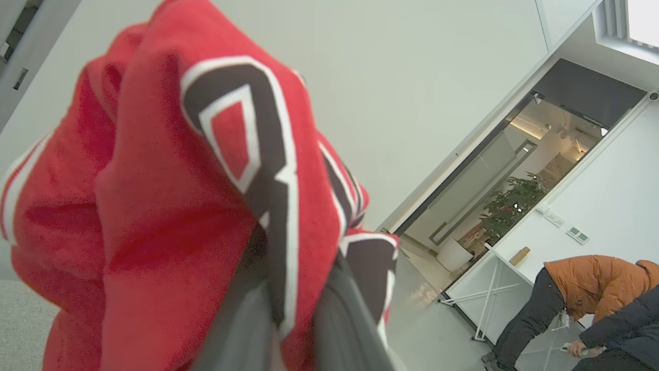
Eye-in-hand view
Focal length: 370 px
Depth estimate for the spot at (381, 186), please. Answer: 1079 mm
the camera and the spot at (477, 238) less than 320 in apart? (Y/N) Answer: Y
